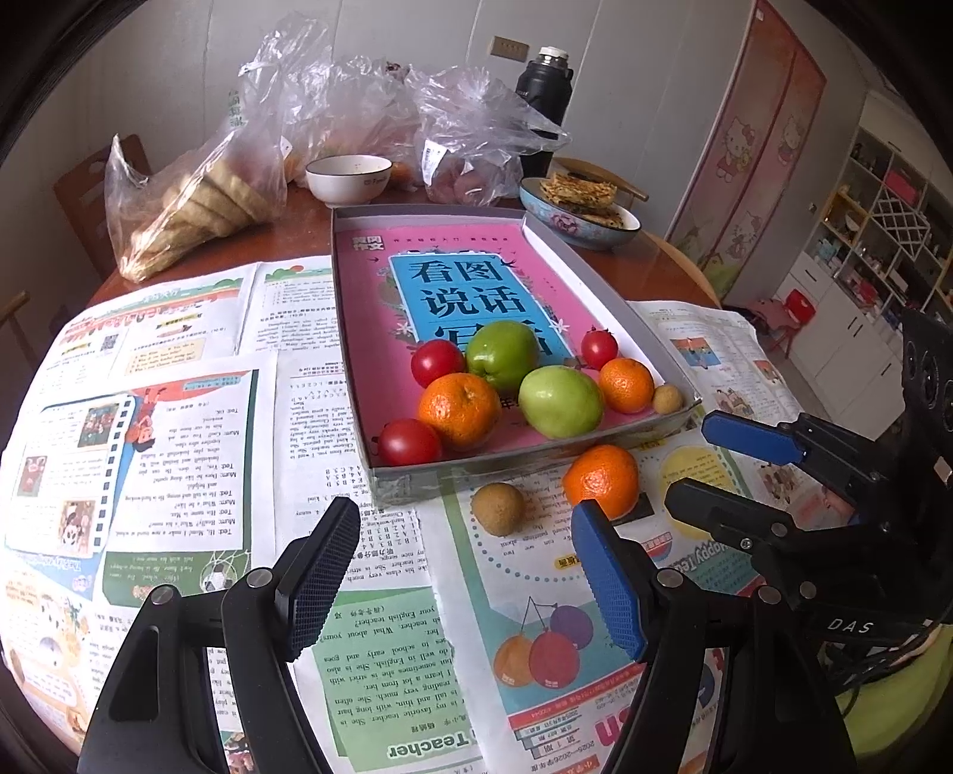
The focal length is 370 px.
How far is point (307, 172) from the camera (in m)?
0.355
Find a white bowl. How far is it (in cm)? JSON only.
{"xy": [339, 181], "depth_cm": 35.4}
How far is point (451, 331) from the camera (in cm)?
26.3
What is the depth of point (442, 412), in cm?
17.7
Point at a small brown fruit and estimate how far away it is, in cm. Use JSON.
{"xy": [498, 506], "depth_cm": 17.1}
